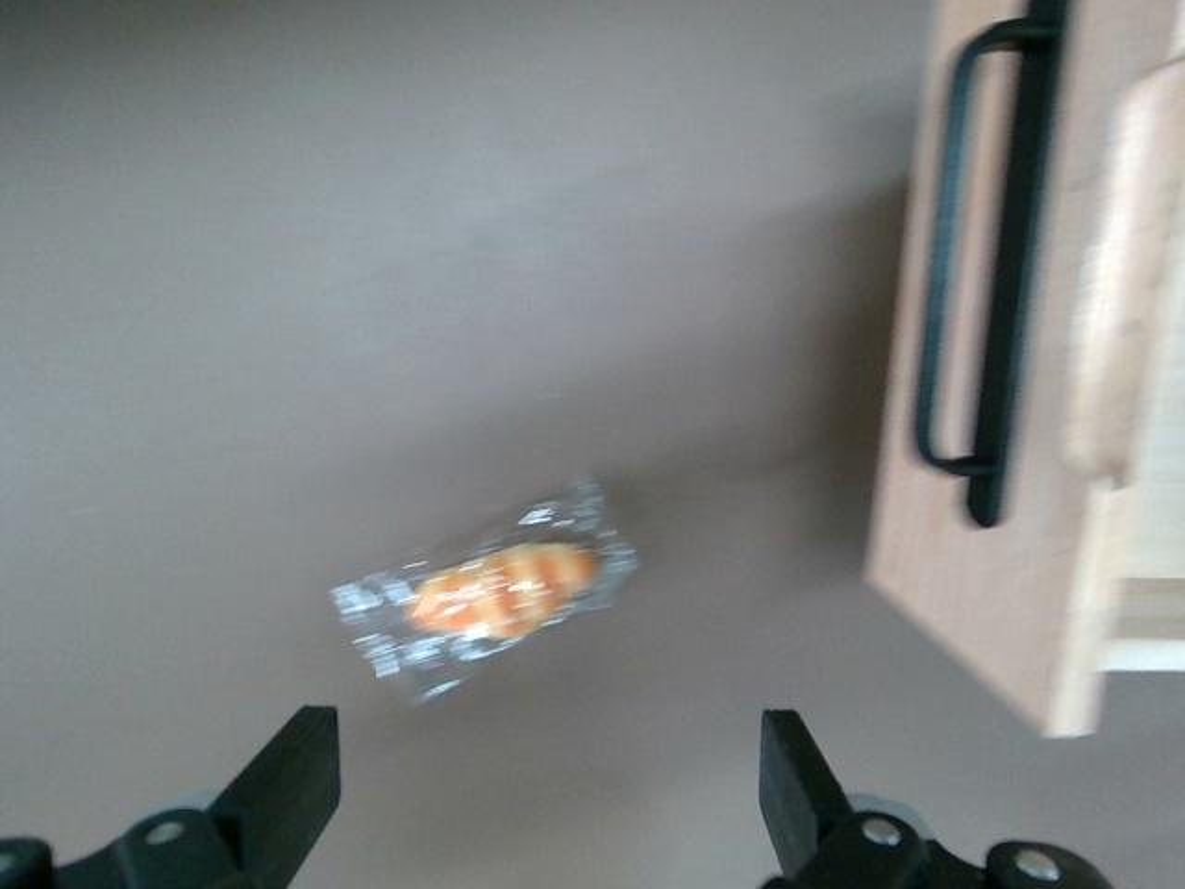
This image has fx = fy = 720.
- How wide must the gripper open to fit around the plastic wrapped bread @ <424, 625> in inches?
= 3.3
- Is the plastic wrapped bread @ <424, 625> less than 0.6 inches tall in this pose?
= No
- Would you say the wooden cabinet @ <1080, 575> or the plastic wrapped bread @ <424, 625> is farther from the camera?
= plastic wrapped bread
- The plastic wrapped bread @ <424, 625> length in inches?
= 8.4
